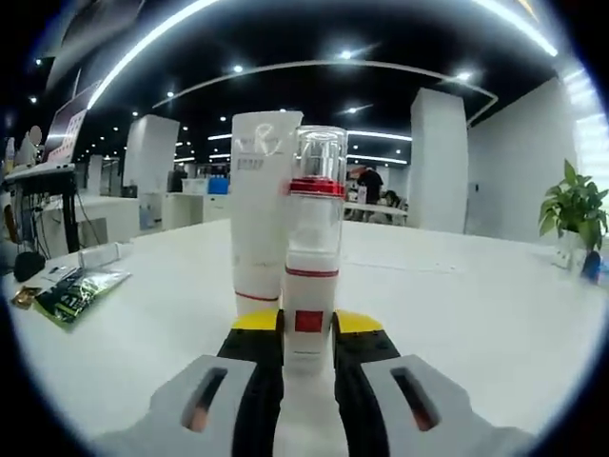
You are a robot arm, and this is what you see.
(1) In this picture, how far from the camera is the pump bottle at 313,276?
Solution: 10.4 cm
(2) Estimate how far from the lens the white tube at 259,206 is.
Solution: 14.3 cm
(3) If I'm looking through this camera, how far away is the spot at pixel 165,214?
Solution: 270.3 cm
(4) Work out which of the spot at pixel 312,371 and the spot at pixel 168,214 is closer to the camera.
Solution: The spot at pixel 312,371
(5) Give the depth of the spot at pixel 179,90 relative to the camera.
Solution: 256.3 cm
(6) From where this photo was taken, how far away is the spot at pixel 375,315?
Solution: 19.9 cm
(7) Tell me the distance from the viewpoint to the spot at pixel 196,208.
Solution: 287.0 cm
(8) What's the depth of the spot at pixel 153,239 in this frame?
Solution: 38.1 cm
